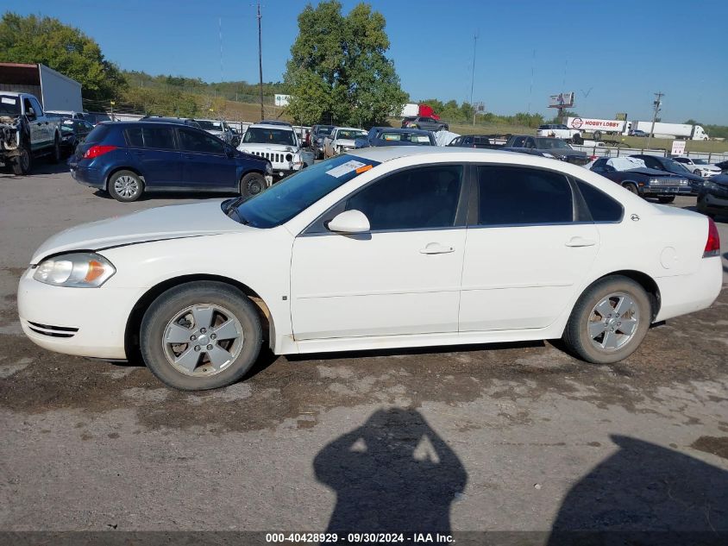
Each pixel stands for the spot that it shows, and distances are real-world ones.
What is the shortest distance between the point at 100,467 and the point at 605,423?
3.06 m

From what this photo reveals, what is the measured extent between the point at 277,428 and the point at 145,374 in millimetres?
1228

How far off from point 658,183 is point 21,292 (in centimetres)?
1693

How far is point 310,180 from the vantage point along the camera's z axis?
15.0ft

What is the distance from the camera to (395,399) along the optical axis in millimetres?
3939

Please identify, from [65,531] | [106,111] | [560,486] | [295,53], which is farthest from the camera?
[106,111]

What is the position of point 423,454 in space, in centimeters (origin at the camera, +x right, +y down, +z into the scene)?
(35, 104, 332)

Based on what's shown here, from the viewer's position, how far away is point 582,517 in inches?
112

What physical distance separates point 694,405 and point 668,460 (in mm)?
930

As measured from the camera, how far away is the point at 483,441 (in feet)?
11.4

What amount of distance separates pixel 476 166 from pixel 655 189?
14440 mm

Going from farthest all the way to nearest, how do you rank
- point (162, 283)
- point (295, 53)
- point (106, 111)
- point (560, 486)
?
point (106, 111) → point (295, 53) → point (162, 283) → point (560, 486)

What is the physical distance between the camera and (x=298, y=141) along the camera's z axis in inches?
631

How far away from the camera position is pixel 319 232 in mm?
3903

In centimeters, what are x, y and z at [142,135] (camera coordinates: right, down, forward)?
(-471, -292, 1229)

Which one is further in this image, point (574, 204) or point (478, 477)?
point (574, 204)

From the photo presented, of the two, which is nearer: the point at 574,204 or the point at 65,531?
the point at 65,531

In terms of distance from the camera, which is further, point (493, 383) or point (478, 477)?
point (493, 383)

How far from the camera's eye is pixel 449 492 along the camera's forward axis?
2.98m

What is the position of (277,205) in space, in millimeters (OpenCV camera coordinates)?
(-657, -510, 4375)

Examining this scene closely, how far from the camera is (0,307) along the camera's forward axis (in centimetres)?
543

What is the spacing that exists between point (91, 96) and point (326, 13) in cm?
2940

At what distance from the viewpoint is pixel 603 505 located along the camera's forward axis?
2944 millimetres
